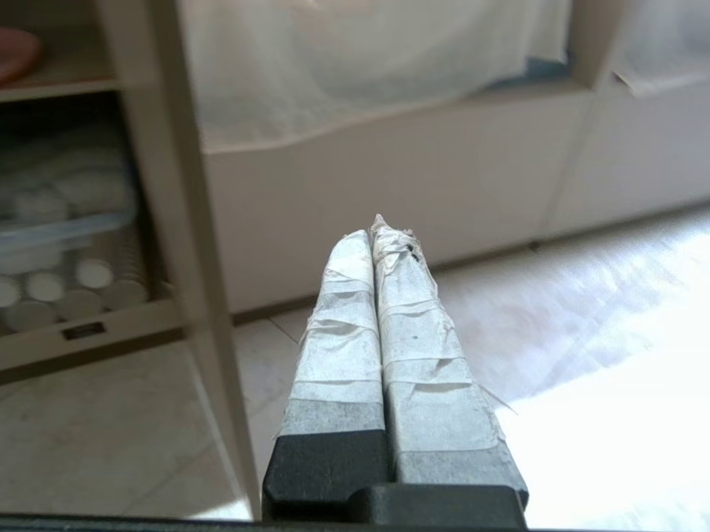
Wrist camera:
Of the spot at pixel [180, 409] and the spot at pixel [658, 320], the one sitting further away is the spot at pixel [658, 320].
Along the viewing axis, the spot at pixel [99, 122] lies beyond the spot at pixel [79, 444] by 20.2 centimetres.
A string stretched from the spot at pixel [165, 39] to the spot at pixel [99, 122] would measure 90.7 centimetres.
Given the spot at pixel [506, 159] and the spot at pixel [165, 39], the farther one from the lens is the spot at pixel [506, 159].
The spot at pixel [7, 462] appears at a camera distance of 75.8 centimetres.
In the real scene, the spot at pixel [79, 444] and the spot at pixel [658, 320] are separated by 118.8 centimetres, point to point.
